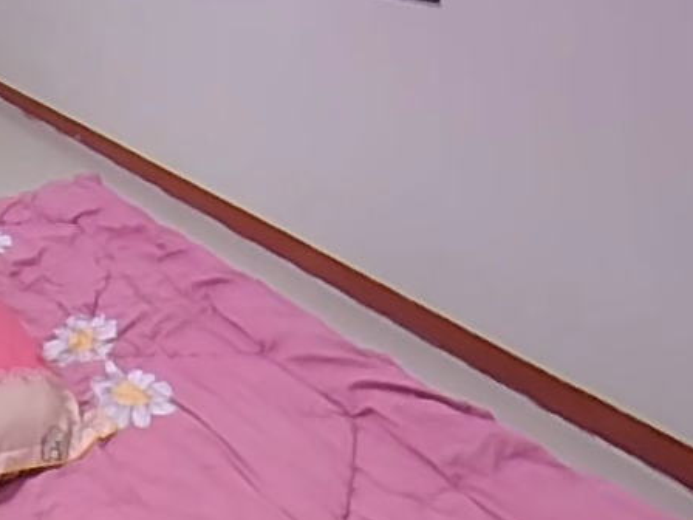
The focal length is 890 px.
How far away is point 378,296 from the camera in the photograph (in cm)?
216.1

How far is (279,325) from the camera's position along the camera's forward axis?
4.294ft

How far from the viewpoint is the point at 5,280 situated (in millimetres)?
1471

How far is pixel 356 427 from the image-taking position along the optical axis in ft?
3.76

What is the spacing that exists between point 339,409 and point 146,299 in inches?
15.83

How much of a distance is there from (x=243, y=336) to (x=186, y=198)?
4.462ft

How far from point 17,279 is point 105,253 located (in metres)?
0.16

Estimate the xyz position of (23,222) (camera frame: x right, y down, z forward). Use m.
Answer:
(-0.599, -0.066, 1.604)

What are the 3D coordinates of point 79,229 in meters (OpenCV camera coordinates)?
(-0.488, -0.052, 1.593)

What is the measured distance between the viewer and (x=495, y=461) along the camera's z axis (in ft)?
3.53

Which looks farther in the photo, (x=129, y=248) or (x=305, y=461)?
(x=129, y=248)

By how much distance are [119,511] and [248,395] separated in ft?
0.78

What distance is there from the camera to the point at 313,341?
126.9 centimetres

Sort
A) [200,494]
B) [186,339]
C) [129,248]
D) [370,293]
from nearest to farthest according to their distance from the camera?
[200,494], [186,339], [129,248], [370,293]

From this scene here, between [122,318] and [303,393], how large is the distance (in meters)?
0.35

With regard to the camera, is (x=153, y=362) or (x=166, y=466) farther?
(x=153, y=362)

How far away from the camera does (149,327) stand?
134.7cm

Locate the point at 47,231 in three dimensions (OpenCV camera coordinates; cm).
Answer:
(-54.8, -4.9, 158.6)

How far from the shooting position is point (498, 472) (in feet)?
3.50

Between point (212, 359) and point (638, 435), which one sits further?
point (638, 435)

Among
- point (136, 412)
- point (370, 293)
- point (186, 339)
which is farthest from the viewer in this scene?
point (370, 293)

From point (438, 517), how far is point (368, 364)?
9.33 inches

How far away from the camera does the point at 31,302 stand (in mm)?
1423
